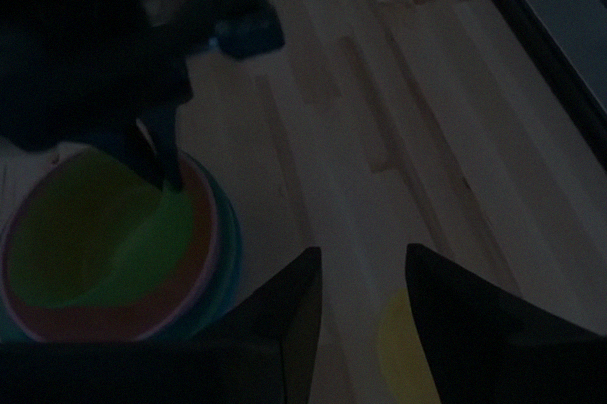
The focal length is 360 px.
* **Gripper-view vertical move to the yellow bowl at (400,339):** down
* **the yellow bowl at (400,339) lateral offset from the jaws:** 0.05 meters to the right
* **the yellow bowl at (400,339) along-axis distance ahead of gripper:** 0.16 meters
